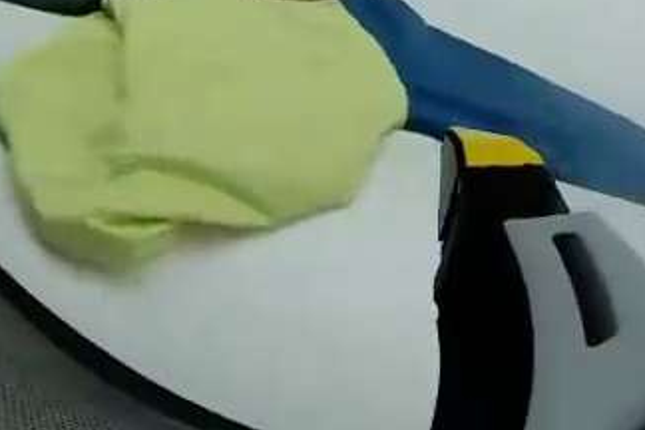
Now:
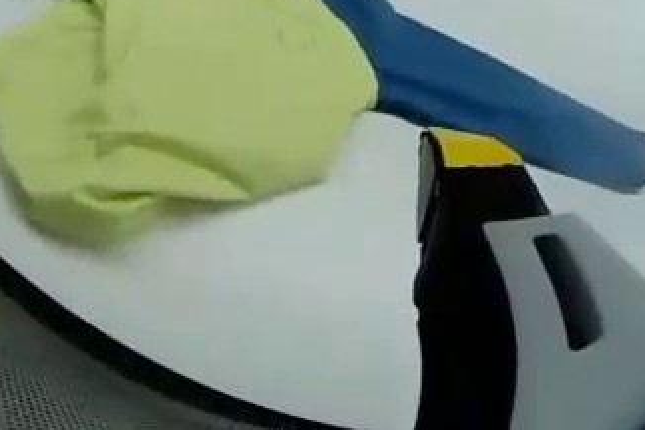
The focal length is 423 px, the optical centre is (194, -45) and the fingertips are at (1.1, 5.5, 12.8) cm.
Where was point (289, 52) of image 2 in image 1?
[315, 68]
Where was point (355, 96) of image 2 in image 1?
[383, 113]
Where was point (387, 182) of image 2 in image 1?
[413, 202]
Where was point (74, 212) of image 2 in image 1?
[87, 235]
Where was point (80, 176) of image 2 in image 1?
[94, 199]
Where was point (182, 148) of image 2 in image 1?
[200, 170]
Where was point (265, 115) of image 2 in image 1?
[289, 136]
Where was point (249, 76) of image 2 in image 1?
[274, 95]
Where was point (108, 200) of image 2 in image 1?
[123, 224]
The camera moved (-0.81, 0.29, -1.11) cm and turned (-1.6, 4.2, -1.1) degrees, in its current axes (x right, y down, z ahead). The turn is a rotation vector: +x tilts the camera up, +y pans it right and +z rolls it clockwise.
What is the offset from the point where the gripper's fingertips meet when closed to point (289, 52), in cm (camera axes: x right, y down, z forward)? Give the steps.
Same point in image 1: (315, 68)
Lens distortion: too large to triangulate
Depth ≈ 36.0 cm
Right of the camera ≈ 8.4 cm
Down from the camera ≈ 8.6 cm
Offset = (right, down, depth) − fingertips = (8.4, 8.6, 36.0) − (1.1, 5.5, 12.8) = (7.3, 3.1, 23.2) cm
Is that point where the fingertips would close? no
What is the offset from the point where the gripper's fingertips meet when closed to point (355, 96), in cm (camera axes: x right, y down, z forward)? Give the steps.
Same point in image 1: (383, 113)
Lens distortion: too large to triangulate
Depth ≈ 30.4 cm
Right of the camera ≈ 12.7 cm
Down from the camera ≈ 11.1 cm
Offset = (right, down, depth) − fingertips = (12.7, 11.1, 30.4) − (1.1, 5.5, 12.8) = (11.6, 5.6, 17.6) cm
Is that point where the fingertips would close? no
